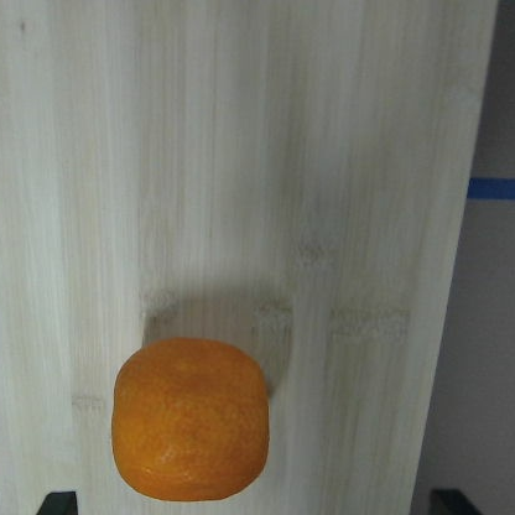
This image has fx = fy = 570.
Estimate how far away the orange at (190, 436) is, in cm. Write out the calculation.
True span ≈ 6.3 cm
Opposite edges: (190, 338), (190, 500)
Span in the image = 500 - 338 = 162 px
Distance from the camera = focal length · true span / span in the image = 570 · 6.3 / 162 = 22.2 cm
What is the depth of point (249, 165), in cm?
22.2
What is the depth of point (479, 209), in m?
0.245
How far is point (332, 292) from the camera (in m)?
0.237
